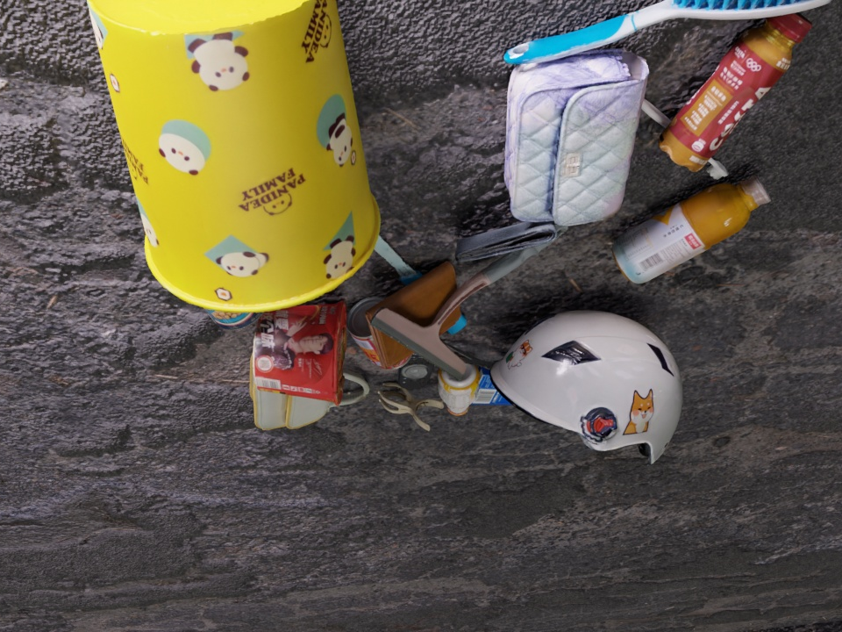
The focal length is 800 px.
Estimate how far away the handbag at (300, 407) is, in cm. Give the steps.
Opposite edges: (249, 382), (369, 393)
Actual size ~ 17.7 cm
Size in the image = sqrt((369 - 249)**2 + (393 - 382)**2) = 121 px
Depth = focal length * actual size / size in the image = 800 * 17.7 / 121 = 117.0 cm
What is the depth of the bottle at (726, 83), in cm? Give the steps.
Opposite edges: (801, 15), (673, 162)
Actual size ~ 19.9 cm
Size in the image = sqrt((801 - 673)**2 + (162 - 15)**2) = 195 px
Depth = focal length * actual size / size in the image = 800 * 19.9 / 195 = 81.6 cm
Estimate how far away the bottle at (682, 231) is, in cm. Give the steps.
Opposite edges: (618, 267), (763, 187)
Actual size ~ 20.3 cm
Size in the image = sqrt((763 - 618)**2 + (267 - 187)**2) = 166 px
Depth = focal length * actual size / size in the image = 800 * 20.3 / 166 = 97.8 cm
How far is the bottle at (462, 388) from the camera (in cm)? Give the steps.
Opposite edges: (466, 364), (466, 413)
Actual size ~ 7.6 cm
Size in the image = 413 - 364 = 49 px
Depth = focal length * actual size / size in the image = 800 * 7.6 / 49 = 124.1 cm
